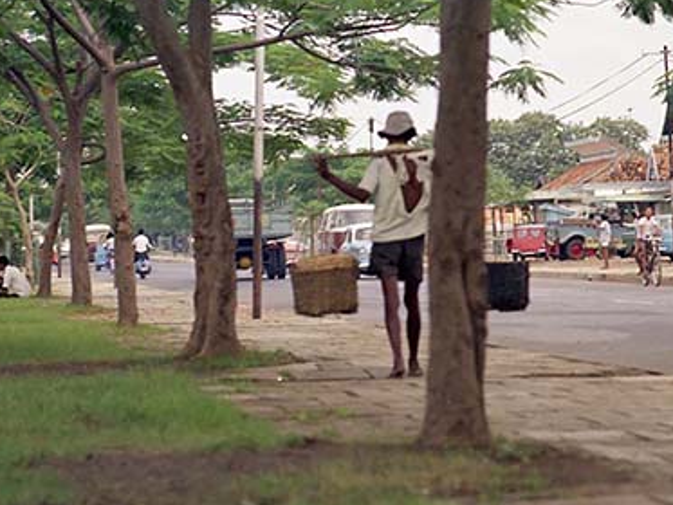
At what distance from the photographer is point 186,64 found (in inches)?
548

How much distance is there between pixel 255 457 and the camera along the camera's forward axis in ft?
24.1

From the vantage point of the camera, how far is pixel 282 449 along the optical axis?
7563mm

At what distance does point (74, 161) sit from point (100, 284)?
71.2 ft

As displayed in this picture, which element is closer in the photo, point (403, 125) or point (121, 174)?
point (403, 125)

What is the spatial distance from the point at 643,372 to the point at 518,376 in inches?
42.7

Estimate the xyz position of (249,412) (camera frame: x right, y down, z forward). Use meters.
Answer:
(-0.51, 0.95, 9.49)

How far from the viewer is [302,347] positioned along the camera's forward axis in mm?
16017

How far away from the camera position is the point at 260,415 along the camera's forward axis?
928cm

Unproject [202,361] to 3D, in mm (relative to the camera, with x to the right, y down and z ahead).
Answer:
(-1107, 905, 13252)

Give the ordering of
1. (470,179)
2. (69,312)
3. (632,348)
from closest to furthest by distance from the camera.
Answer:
(470,179)
(632,348)
(69,312)

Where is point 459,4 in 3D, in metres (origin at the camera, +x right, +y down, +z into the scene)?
(0.59, -1.19, 7.66)

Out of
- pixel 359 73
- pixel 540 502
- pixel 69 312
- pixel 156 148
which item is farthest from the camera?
pixel 156 148

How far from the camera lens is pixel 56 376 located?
482 inches

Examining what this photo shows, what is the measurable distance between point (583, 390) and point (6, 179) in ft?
97.9

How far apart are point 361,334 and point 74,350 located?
4.13 metres

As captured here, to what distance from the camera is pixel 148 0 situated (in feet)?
45.1

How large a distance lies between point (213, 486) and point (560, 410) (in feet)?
11.6

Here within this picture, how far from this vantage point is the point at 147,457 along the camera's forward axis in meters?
7.48

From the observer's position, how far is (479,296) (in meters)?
7.58

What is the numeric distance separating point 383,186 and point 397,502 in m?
5.68

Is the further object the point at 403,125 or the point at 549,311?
the point at 549,311

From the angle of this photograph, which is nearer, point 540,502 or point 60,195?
point 540,502
